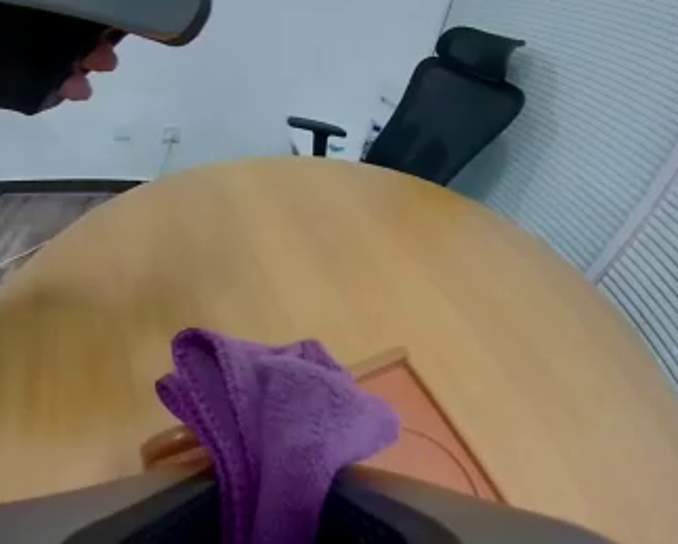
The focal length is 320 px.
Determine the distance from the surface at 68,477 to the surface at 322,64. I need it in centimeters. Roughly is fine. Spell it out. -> one hundred eighty-one centimetres
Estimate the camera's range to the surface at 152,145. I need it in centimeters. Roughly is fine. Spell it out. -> one hundred fifty-two centimetres
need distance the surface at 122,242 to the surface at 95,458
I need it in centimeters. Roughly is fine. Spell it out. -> twenty-one centimetres
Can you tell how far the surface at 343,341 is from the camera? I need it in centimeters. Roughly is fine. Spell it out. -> twenty-eight centimetres
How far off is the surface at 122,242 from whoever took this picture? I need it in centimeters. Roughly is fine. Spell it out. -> twenty-seven centimetres
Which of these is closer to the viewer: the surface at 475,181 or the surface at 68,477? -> the surface at 68,477
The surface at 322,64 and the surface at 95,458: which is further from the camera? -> the surface at 322,64
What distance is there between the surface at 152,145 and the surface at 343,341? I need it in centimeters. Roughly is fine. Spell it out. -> one hundred seventy-eight centimetres
